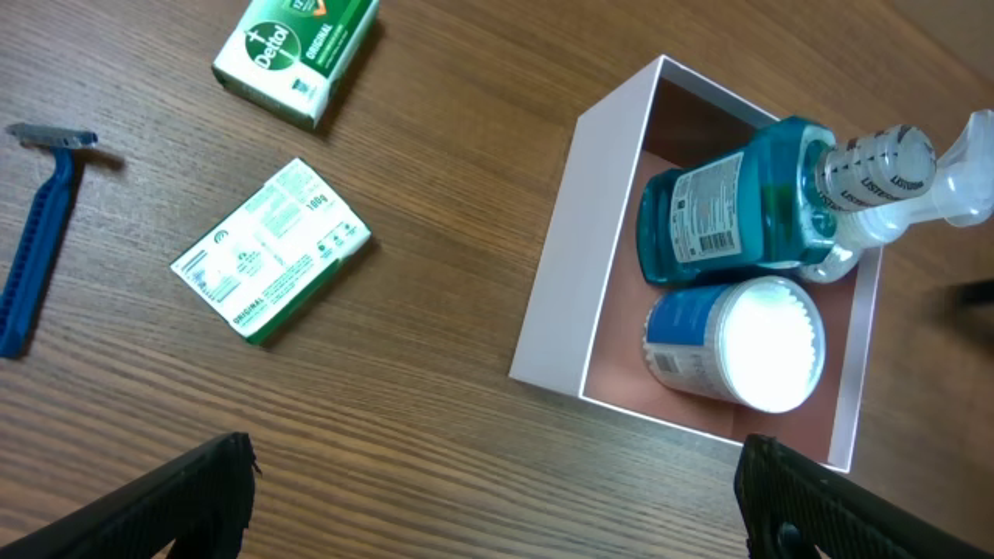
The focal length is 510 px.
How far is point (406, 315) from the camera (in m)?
0.305
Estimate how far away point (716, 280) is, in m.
0.339
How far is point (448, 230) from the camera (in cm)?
31.8
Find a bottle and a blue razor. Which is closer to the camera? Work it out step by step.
Bottle: at (740, 211), depth ≈ 27.0 cm
Blue razor: at (64, 140), depth ≈ 23.5 cm
Comparison: 23.5 < 27.0
Closer to the camera: blue razor
